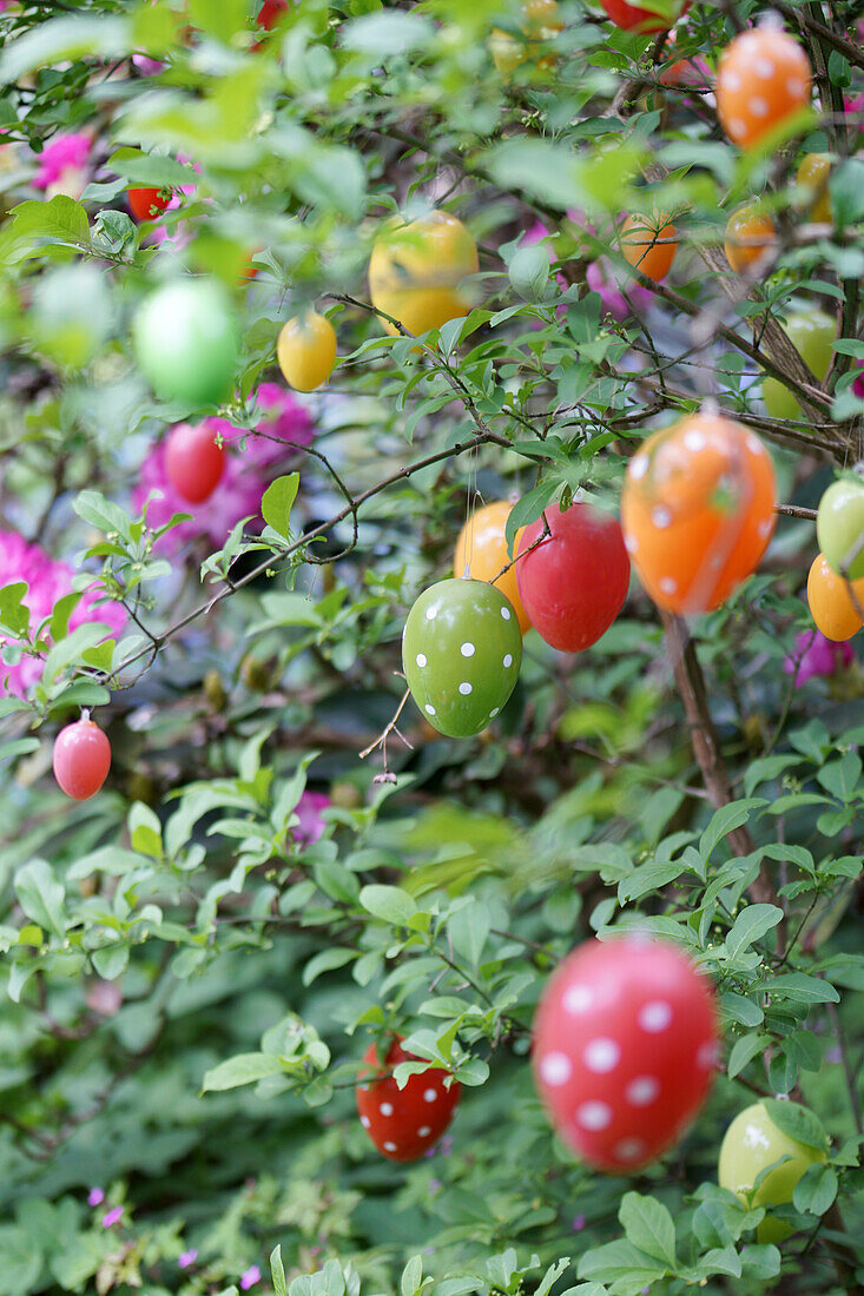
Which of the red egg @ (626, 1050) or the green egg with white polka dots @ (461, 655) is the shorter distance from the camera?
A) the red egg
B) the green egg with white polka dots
A)
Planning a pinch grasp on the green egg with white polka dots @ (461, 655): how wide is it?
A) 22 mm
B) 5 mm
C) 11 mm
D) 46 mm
D)
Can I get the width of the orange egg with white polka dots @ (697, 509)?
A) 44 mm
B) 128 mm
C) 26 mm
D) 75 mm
A)
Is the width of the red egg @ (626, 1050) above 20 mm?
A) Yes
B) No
A)
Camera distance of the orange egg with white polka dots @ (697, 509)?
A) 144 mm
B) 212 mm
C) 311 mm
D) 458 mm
D)
